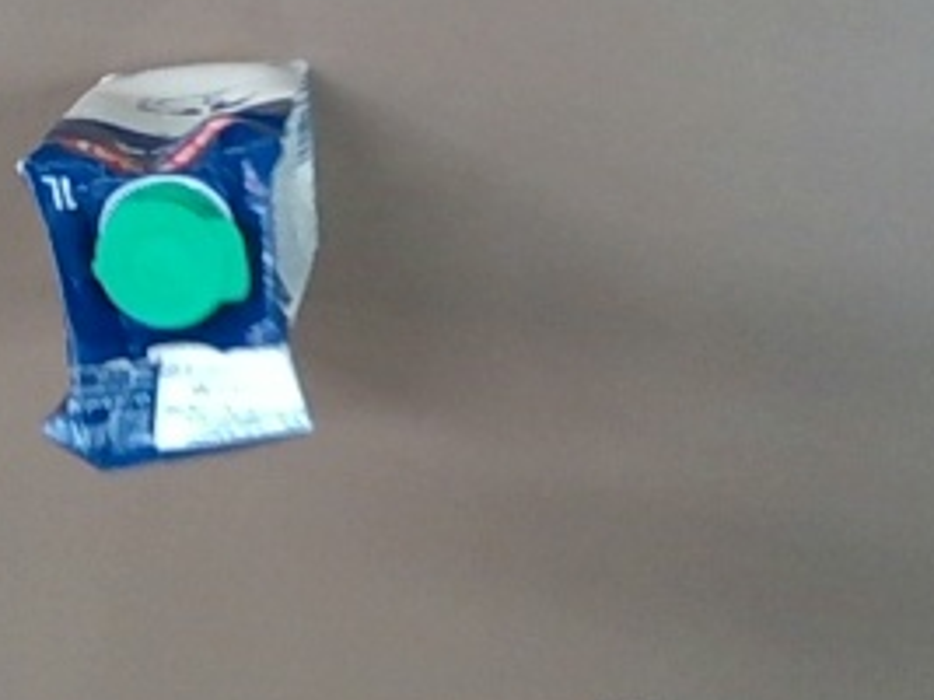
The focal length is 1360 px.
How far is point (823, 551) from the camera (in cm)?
52.5
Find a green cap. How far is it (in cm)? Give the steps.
Position in the image: (173, 253)
Endpoints: (133, 184), (200, 319)
Size in the image = √((200 - 133)² + (319 - 184)²) = 151 px
Physical size ≈ 3.4 cm
Distance from the camera = focal length × physical size / size in the image = 1360 × 3.4 / 151 = 30.6 cm
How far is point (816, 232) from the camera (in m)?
0.50
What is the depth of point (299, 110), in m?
0.41
